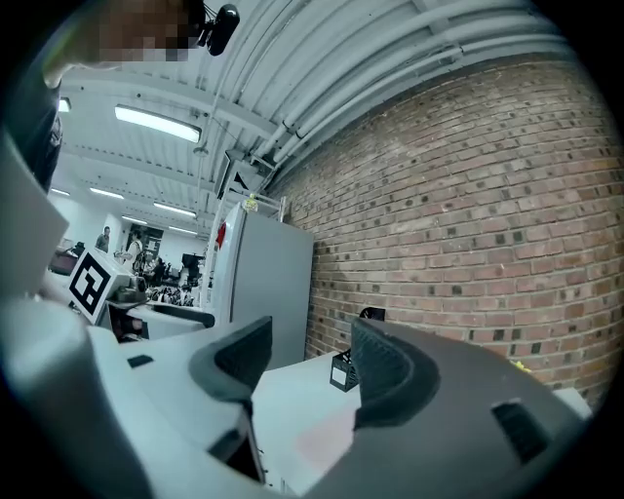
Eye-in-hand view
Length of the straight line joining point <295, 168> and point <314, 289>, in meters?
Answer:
That's roughly 1.44 meters.
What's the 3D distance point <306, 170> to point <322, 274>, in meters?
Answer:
That's roughly 1.10 meters.
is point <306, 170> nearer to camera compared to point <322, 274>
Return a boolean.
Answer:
False
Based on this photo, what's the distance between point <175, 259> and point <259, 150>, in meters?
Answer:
My estimate is 3.64 meters.
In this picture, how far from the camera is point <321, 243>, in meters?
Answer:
The camera is 1.06 meters from point <321, 243>.
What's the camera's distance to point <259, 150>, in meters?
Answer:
1.52 meters, roughly.
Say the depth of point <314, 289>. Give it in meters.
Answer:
Maybe 1.02 meters.
